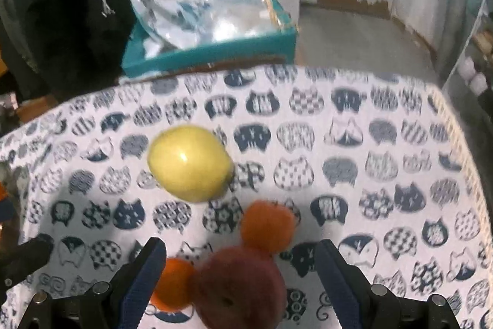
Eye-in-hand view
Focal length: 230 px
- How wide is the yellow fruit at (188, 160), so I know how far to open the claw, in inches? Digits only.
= 3.1
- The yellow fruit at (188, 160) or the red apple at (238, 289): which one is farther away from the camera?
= yellow fruit
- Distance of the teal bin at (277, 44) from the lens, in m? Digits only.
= 0.376
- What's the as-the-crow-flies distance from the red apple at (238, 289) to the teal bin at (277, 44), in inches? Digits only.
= 16.3
